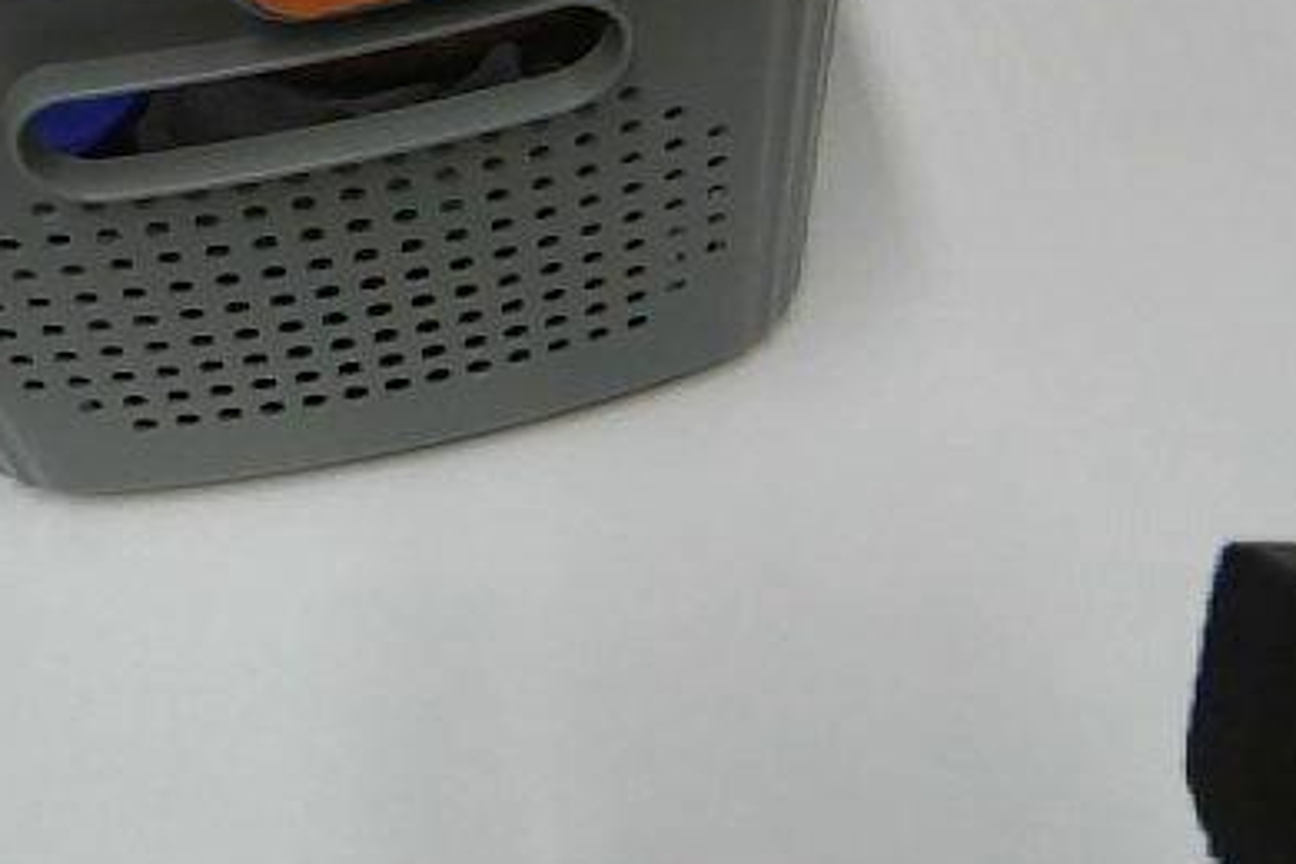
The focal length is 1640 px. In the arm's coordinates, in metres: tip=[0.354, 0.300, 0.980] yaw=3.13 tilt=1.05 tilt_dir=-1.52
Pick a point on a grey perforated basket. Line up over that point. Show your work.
Grey perforated basket: pixel (387, 290)
Spot straight below the gripper: below the picture
Error right in the picture ≈ -0.049 m
Error up in the picture ≈ 0.176 m
Picture right, in the arm's axes = (cos(yaw), sin(yaw)) = (cos(3.13), sin(3.13)) = (-1.000, 0.012)
Picture up, in the arm's axes = (-sin(yaw), cos(yaw)) = (-0.012, -1.000)
Move = error right × picture right + error up × picture up = -0.049 × (-1.000, 0.012) + 0.176 × (-0.012, -1.000) = (0.047, -0.177) m
Target = tip + move = (0.354, 0.300) + (0.047, -0.177) = (0.401, 0.123) m
Length of the move = √(0.047² + (-0.177)²) = 0.183 m
Lined up before moving (within 0.02 m)? 0.183 ≥ 0.02, so no
